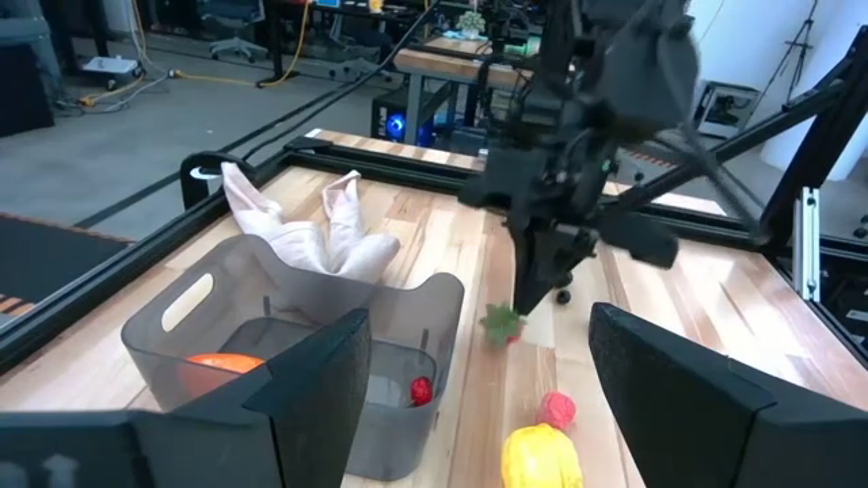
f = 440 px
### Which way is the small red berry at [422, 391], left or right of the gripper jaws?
left

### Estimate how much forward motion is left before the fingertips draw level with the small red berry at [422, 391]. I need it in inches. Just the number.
7

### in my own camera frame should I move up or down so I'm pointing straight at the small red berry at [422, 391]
down

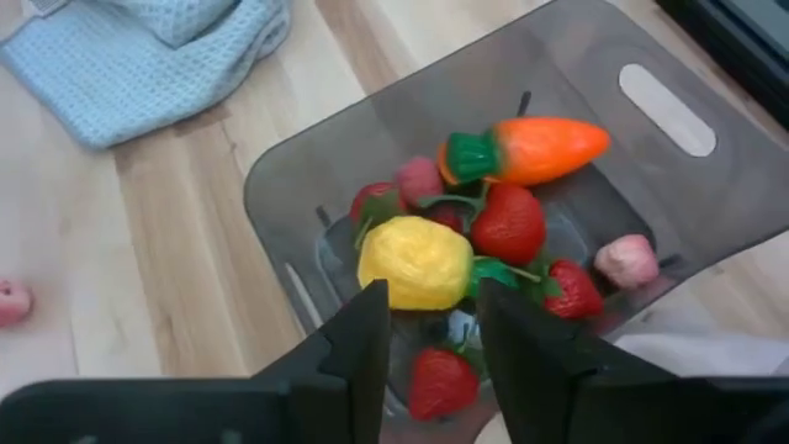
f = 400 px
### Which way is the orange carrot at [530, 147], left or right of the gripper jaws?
right

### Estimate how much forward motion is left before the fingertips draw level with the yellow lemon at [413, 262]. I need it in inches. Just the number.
3

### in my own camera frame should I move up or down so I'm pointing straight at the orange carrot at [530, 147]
up

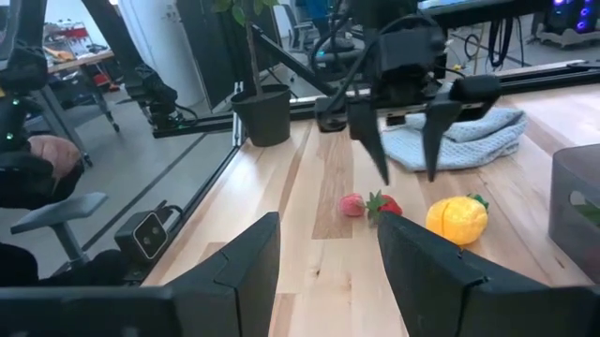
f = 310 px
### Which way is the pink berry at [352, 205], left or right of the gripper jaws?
right

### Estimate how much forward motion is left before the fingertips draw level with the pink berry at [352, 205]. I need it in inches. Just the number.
9

